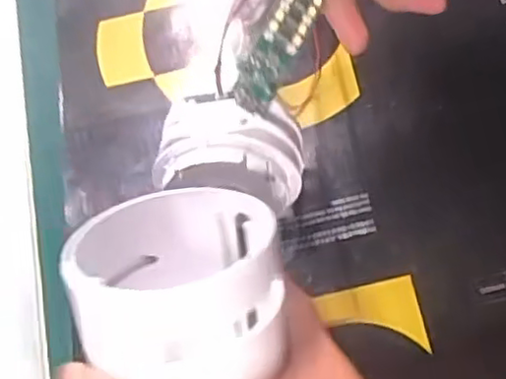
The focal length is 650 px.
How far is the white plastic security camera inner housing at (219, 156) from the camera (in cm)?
32.4
